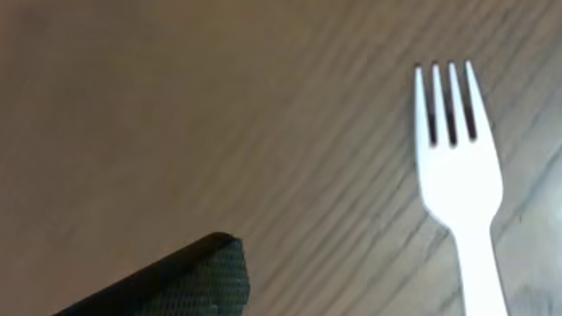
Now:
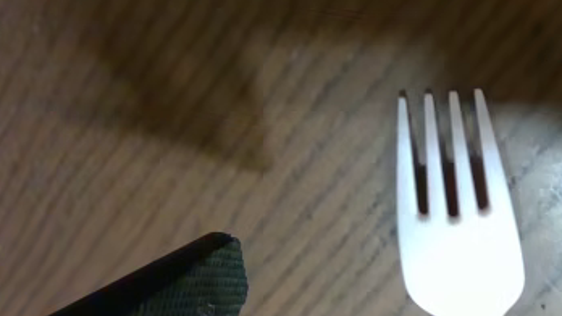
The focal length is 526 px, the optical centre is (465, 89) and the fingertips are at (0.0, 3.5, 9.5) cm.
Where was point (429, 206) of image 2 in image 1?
[437, 137]
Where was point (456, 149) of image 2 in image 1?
[454, 101]
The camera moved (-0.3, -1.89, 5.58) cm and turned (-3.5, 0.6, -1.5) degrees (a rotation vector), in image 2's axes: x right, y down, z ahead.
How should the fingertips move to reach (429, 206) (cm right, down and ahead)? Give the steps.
In image 1: (437, 137)
Lens distortion: small
With the camera's turn undone = (437, 137) rotated by (3.5, -0.6, 1.5) degrees = (431, 104)
Shift in y = 104 - 206 = -102 px
Pixels from centre = 104 - 89 = 15 px
Depth = (focal length * move down - pixels from centre * move ahead) / shift = (526 * (-1.89) - 15 * 5.58) / (-102) = (-994.14 - 83.7) / (-102) = -1077.84 / (-102) = 10.6 cm
Right of the camera = (x - centre x) * depth / focal length = (429 - 465) * 10.6 / 526 = -0.7 cm
Down from the camera = (y - centre y) * depth / focal length = (206 - 89) * 10.6 / 526 = 2.4 cm
From the fingertips = (right, down, depth) - fingertips = (-0.7, 2.4, 10.6) - (0.0, 3.5, 9.5) = (-0.7, -1.1, 1.1) cm
Is that point where the fingertips would close? maybe
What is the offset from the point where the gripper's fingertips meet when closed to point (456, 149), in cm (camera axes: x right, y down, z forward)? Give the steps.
In image 1: (454, 101)
Lens distortion: small
With the camera's turn undone = (454, 101) rotated by (3.5, -0.6, 1.5) degrees = (449, 68)
Shift in y = 68 - 149 = -81 px
Pixels from centre = 68 - 89 = -21 px
Depth = (focal length * move down - pixels from centre * move ahead) / shift = (526 * (-1.89) - (-21) * 5.58) / (-81) = (-994.14 - (-117.18)) / (-81) = -876.96 / (-81) = 10.8 cm
Right of the camera = (x - centre x) * depth / focal length = (456 - 465) * 10.8 / 526 = -0.2 cm
Down from the camera = (y - centre y) * depth / focal length = (149 - 89) * 10.8 / 526 = 1.2 cm
From the fingertips = (right, down, depth) - fingertips = (-0.2, 1.2, 10.8) - (0.0, 3.5, 9.5) = (-0.2, -2.3, 1.3) cm
Is that point where the fingertips would close? no
